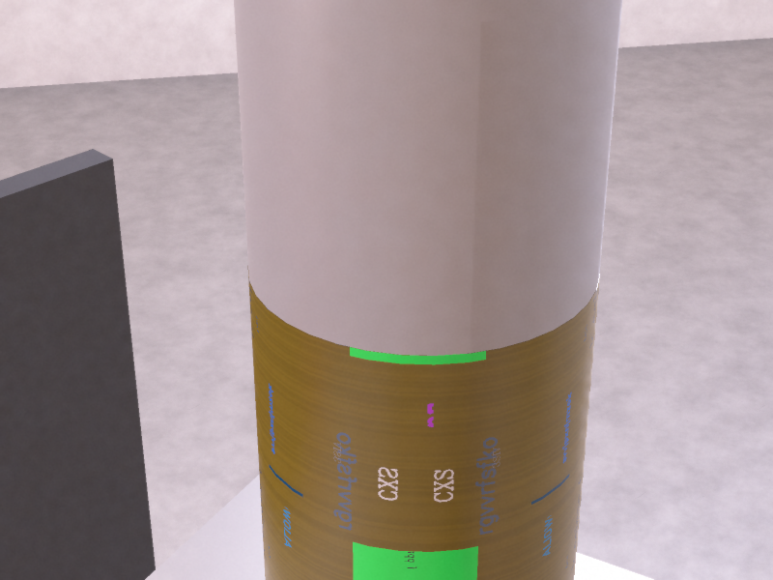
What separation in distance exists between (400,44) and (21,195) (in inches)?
21.09

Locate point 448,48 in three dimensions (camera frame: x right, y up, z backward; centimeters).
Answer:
(1.2, 4.8, -28.1)

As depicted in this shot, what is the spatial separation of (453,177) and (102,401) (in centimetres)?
61.5

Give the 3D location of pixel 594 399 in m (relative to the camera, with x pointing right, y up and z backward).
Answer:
(0.357, -0.188, -2.416)

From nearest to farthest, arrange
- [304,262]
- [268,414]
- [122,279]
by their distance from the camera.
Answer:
[304,262] → [268,414] → [122,279]

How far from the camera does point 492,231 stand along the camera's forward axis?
0.997ft

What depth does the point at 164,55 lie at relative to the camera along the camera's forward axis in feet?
12.243

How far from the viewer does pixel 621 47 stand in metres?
3.962

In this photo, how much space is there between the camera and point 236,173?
10.584 feet

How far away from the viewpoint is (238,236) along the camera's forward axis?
2951mm

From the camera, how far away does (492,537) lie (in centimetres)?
34.6

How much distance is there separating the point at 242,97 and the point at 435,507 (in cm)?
10.7

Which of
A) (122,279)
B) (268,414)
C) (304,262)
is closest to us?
(304,262)

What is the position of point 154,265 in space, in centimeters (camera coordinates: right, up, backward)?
(-46.8, 5.0, -284.0)

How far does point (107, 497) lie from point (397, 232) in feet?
2.122

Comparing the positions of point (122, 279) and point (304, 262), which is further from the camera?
point (122, 279)

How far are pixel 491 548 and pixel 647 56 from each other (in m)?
3.689

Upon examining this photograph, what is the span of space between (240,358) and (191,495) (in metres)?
0.402

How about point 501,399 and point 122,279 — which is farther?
point 122,279

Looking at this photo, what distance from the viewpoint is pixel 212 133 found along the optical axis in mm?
3427

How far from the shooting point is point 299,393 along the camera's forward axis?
336 millimetres

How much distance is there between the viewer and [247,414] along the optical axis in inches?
93.64
